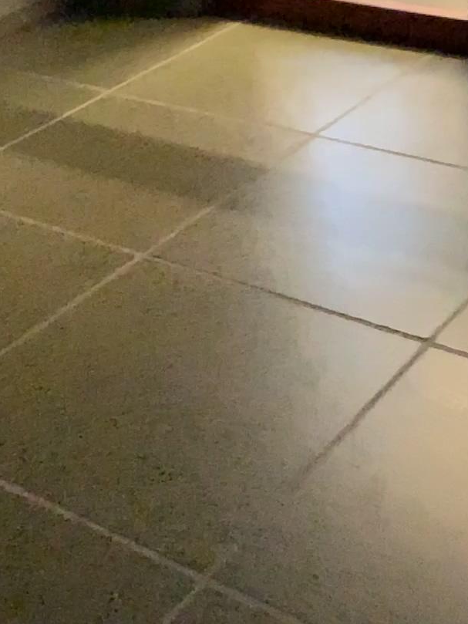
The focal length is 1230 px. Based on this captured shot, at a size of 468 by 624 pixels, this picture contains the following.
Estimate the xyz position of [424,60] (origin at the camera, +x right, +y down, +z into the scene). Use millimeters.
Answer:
(560, -740, 3541)

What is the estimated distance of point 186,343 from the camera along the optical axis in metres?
2.41

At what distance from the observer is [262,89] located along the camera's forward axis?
11.4 ft

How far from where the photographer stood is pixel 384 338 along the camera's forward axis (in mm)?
2354

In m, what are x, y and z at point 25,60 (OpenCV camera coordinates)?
(-0.66, -0.79, 3.86)

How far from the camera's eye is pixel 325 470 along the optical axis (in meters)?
2.06

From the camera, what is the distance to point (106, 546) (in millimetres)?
1966

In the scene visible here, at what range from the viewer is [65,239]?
2.82 metres

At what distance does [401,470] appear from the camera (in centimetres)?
203

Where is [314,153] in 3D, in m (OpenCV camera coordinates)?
(0.20, -0.40, 3.07)

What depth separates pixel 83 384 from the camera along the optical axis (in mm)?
2340

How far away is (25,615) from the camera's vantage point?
1864 mm
